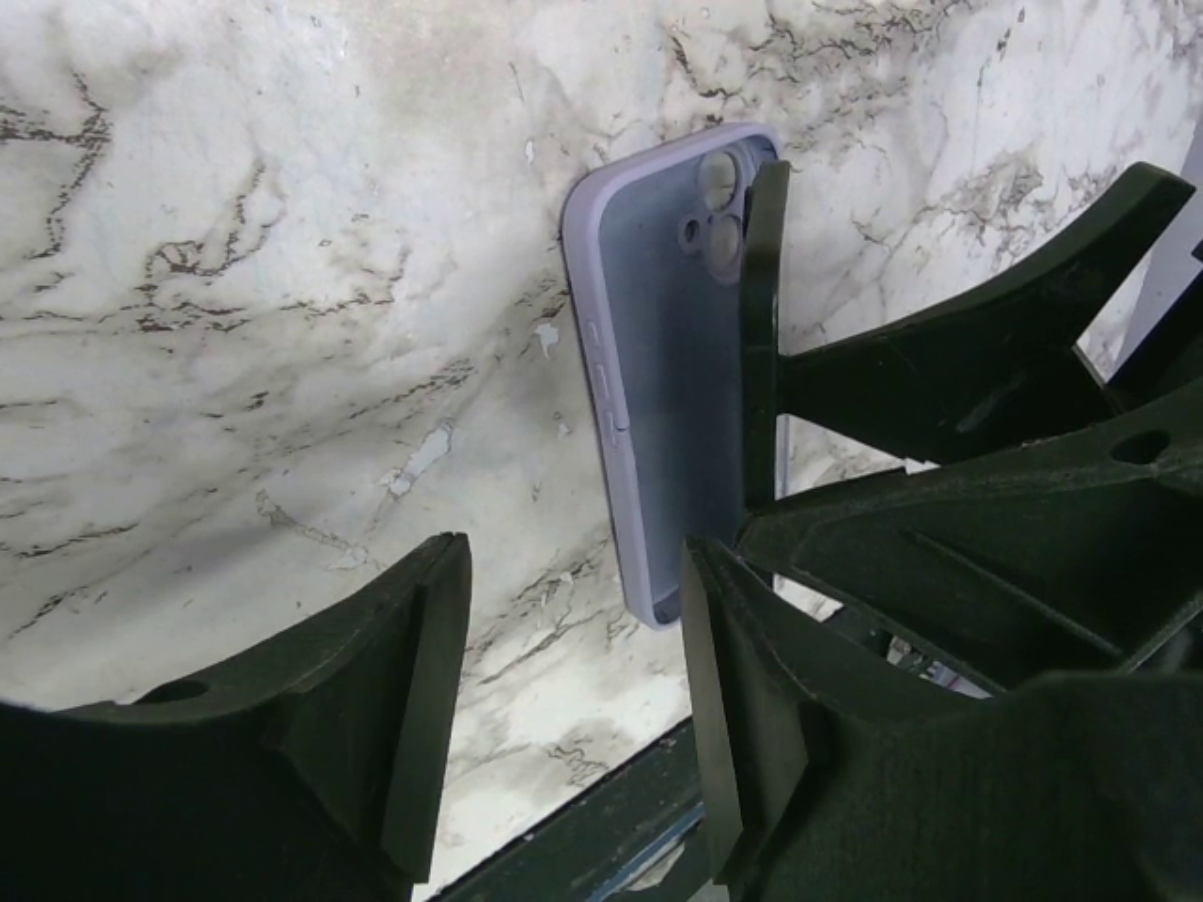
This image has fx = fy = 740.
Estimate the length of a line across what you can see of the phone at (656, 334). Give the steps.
Actual size ≈ 14.5 cm
Opposite edges: (631, 611), (674, 141)
Size in the image = √((674 − 631)² + (611 − 141)²) = 472 px
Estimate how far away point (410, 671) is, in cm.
10.1
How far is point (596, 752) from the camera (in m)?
0.27
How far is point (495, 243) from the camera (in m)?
0.17
